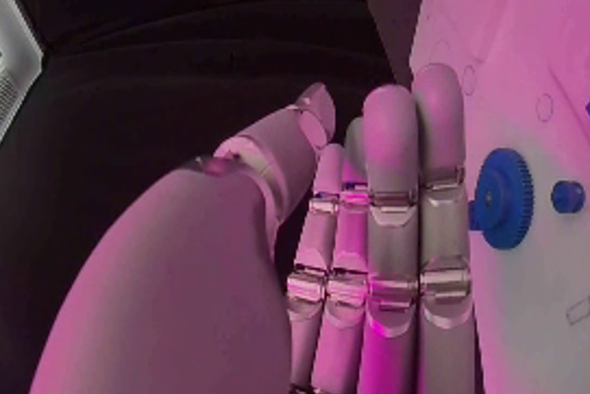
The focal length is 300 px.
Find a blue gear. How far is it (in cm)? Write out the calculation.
Location: (504, 197)
Endpoints: (501, 149), (501, 249)
Size in the image = 249 - 149 = 100 px
Actual size ≈ 5.9 cm
Distance = focal length * actual size / size in the image = 300 * 5.9 / 100 = 17.7 cm
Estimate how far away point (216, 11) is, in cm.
96.3
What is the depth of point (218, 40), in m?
0.913
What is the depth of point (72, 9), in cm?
112.3
